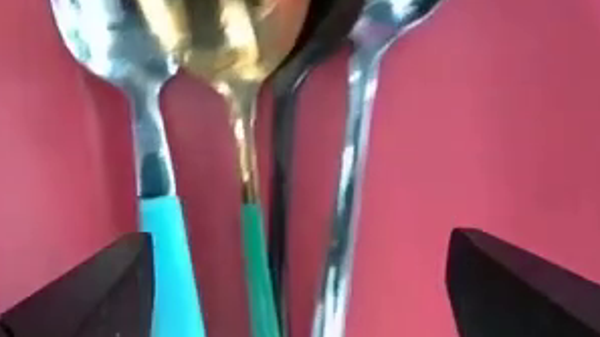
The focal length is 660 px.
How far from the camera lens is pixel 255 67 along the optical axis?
14.1 centimetres

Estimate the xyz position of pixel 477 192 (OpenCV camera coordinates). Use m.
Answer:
(0.045, 0.006, 0.172)

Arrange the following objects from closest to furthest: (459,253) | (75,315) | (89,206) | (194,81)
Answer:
(75,315), (459,253), (89,206), (194,81)

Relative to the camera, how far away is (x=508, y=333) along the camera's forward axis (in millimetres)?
95

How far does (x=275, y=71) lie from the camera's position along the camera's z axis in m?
0.155

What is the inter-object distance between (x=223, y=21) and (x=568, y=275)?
80 millimetres

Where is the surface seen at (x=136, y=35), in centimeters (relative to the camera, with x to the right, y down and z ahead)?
(-3.3, -2.6, 12.8)

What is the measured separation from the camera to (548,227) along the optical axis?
0.567 ft

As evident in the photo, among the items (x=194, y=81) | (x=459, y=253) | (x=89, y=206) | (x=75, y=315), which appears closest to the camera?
(x=75, y=315)

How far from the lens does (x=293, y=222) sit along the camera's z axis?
0.541 ft

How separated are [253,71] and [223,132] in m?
0.028

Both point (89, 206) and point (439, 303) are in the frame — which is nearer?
point (89, 206)

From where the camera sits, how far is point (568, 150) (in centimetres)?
17.2

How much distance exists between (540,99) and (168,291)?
0.345 feet

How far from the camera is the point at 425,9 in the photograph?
15.6cm

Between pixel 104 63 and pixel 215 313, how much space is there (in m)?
0.071

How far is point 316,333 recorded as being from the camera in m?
0.166

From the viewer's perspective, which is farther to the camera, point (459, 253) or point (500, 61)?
point (500, 61)

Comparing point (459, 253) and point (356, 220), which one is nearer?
point (459, 253)

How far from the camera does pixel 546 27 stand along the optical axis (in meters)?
0.171

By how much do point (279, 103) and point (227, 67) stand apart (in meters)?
0.026

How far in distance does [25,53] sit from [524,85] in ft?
0.397

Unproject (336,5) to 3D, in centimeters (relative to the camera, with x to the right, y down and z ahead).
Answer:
(0.8, -3.7, 14.8)
